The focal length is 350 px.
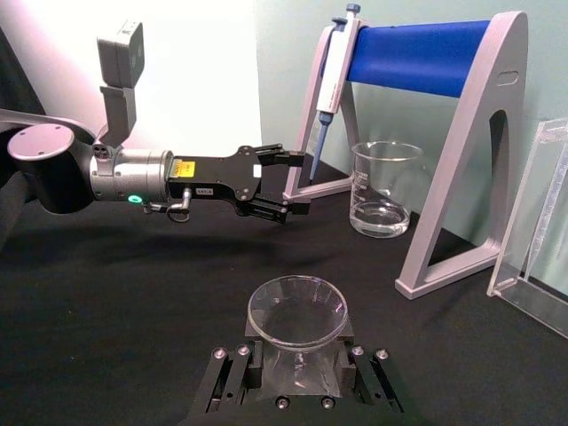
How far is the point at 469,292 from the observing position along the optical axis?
1.261 ft

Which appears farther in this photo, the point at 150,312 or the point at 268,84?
the point at 268,84

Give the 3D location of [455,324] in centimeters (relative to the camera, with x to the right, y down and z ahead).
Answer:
(17.1, 11.0, 34.2)

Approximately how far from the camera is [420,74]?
1.217 ft

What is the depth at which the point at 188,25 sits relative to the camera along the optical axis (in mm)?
912

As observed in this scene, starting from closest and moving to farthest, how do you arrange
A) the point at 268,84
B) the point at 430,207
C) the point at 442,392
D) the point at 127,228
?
the point at 442,392 < the point at 430,207 < the point at 127,228 < the point at 268,84

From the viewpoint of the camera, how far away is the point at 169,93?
3.190 ft

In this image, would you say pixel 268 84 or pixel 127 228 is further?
pixel 268 84

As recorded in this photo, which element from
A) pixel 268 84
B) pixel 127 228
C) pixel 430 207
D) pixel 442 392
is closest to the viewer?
pixel 442 392

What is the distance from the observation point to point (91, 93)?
90.7cm

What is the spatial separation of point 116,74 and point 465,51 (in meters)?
0.31

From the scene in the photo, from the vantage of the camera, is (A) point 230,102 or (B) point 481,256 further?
(A) point 230,102

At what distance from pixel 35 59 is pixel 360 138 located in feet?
2.59

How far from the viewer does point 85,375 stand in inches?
11.86

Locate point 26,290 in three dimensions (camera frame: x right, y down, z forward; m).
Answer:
(-0.301, 0.091, 0.407)

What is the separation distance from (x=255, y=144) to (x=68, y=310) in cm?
83.4

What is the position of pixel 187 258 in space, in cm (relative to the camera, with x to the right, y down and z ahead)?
(-12.3, 6.0, 45.7)

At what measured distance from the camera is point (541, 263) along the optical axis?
0.39 m

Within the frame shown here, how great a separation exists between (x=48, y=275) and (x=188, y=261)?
0.17 metres

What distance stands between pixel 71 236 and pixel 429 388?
0.51m

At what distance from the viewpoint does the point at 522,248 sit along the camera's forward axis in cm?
36.5

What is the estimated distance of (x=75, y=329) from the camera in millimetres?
350

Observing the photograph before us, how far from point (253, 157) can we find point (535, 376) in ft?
1.08
